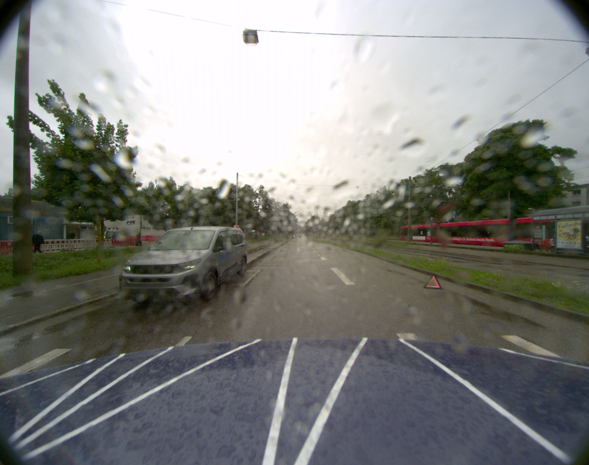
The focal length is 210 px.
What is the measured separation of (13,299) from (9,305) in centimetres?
61

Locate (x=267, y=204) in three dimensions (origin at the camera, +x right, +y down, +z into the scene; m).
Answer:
(-6.12, -6.58, 44.84)

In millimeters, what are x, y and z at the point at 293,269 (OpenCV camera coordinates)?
(-99, 1591, 9500)

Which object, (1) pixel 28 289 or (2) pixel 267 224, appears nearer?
(1) pixel 28 289

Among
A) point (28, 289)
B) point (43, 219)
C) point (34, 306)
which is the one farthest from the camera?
point (43, 219)

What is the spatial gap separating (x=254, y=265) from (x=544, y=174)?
156 feet

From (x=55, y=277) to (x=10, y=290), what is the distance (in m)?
1.27

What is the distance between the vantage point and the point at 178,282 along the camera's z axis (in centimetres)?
407

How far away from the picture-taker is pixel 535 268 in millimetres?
10226

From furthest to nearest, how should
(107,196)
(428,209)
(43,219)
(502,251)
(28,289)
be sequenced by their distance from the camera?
(428,209), (43,219), (502,251), (107,196), (28,289)

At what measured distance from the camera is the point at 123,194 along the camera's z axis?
989 centimetres

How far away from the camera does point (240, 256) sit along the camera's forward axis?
23.9ft

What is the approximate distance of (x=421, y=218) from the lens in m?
46.6

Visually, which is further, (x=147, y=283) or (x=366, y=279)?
(x=366, y=279)

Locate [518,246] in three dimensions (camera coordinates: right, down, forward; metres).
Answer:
(16.89, 0.91, 15.66)

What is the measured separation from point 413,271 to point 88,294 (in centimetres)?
1077

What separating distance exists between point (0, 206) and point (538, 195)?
70016 mm

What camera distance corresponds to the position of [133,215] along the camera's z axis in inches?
742

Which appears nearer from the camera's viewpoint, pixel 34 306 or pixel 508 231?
pixel 34 306

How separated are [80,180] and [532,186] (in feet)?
161

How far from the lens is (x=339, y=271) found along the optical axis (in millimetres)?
8853

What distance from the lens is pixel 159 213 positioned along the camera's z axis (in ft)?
82.4

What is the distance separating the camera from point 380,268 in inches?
362
